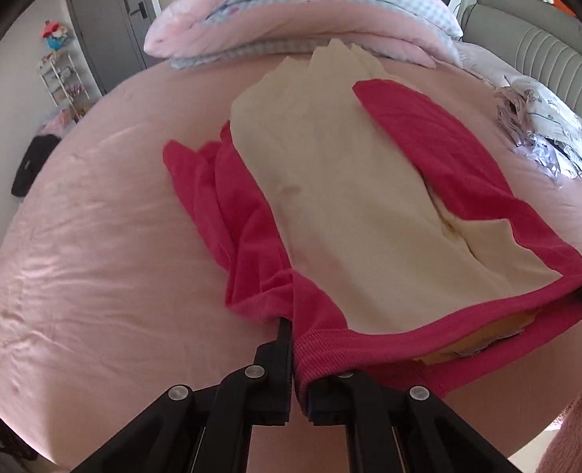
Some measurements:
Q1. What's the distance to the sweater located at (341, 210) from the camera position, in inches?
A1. Around 8.5 inches.

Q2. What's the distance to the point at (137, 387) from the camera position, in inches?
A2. Around 6.2 inches.

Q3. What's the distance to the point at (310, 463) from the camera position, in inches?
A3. Around 4.7 inches.

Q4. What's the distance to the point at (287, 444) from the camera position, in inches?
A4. Around 5.1 inches.

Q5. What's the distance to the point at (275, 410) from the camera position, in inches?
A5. Around 2.4 inches.

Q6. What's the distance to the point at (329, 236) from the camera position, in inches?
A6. Around 8.0 inches.

